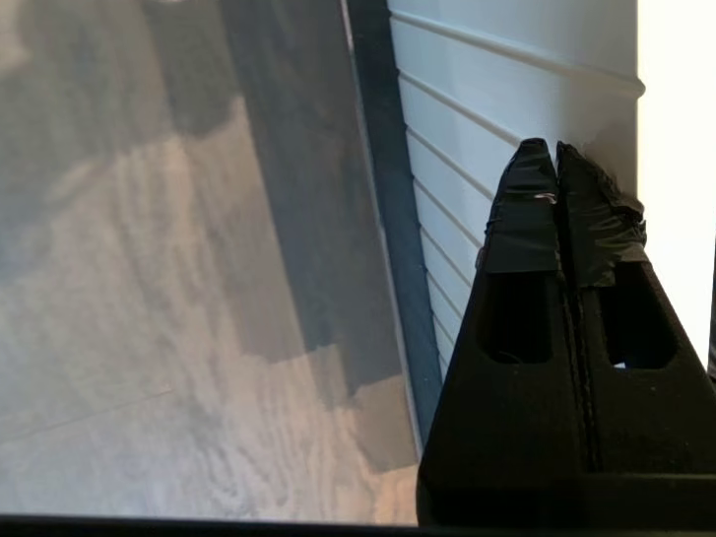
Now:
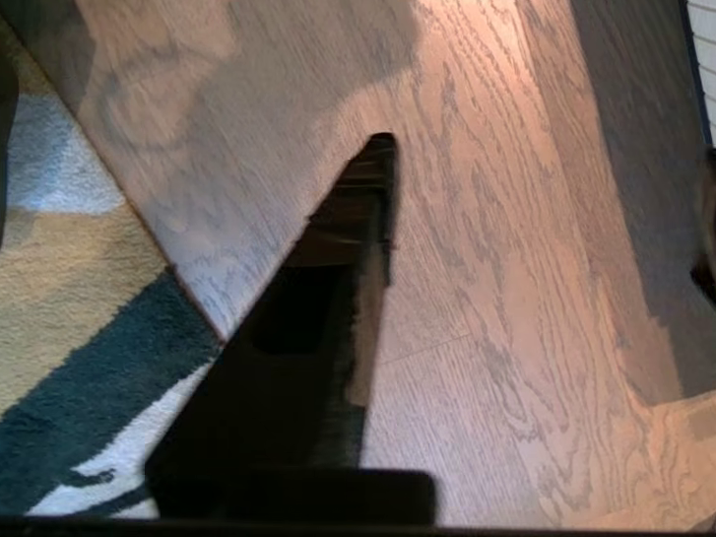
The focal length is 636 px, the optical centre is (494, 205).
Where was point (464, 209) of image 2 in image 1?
[176, 243]
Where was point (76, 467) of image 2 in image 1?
out of view
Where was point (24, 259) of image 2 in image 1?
out of view
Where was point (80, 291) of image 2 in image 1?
out of view
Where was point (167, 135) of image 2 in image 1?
out of view
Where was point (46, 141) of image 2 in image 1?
out of view
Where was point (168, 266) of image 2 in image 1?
out of view
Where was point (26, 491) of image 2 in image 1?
out of view
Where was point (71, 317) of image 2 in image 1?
out of view
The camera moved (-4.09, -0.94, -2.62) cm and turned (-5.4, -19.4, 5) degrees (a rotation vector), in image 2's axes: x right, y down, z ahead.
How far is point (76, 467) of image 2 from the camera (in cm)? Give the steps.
Match in image 1: out of view, so can't triangulate
Depth ~ 59.4 cm
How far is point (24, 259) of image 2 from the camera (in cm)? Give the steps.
Match in image 1: out of view, so can't triangulate
Depth ~ 51.4 cm
